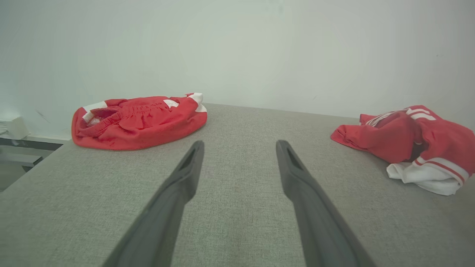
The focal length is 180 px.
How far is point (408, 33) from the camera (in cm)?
53.1
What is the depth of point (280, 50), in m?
0.560
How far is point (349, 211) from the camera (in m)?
0.223
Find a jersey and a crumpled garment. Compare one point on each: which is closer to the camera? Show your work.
Jersey: pixel (412, 142), depth ≈ 25.9 cm
Crumpled garment: pixel (139, 120), depth ≈ 28.8 cm
Compare the depths: 25.9 < 28.8
Closer to the camera: jersey
